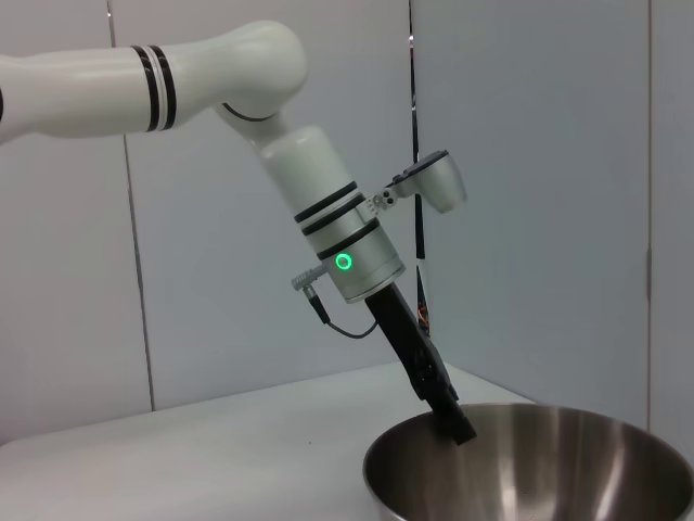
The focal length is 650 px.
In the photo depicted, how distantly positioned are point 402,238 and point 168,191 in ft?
1.137

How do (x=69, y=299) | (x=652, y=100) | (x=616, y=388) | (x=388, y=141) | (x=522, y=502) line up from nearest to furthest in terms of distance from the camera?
1. (x=522, y=502)
2. (x=652, y=100)
3. (x=616, y=388)
4. (x=69, y=299)
5. (x=388, y=141)

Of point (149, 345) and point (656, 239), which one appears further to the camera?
point (149, 345)

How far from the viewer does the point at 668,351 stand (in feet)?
2.037

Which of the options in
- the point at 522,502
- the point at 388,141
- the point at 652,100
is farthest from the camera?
the point at 388,141

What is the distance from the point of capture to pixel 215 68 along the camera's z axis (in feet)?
1.379

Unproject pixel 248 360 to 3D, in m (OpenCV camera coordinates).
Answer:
(-0.145, 0.135, 0.899)

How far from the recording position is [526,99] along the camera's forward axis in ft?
2.418

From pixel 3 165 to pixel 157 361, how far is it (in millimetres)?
294

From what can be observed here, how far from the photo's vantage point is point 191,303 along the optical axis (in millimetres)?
854

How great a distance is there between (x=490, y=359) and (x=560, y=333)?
0.152 meters

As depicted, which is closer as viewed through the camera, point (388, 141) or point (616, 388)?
point (616, 388)

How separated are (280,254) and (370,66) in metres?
0.290

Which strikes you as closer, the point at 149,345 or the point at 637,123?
the point at 637,123

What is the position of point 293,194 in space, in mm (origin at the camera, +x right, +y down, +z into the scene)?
(-44, -49, 477)

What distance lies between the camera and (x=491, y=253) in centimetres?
84.4

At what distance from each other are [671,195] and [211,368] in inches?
23.18

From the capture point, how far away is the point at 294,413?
82.0 centimetres

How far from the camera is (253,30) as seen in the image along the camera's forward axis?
0.432m

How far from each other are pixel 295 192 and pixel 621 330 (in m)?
0.385

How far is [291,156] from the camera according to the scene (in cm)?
46.9

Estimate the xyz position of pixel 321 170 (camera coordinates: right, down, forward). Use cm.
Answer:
(-2.4, -6.6, 47.2)

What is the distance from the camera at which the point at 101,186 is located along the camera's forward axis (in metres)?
0.788
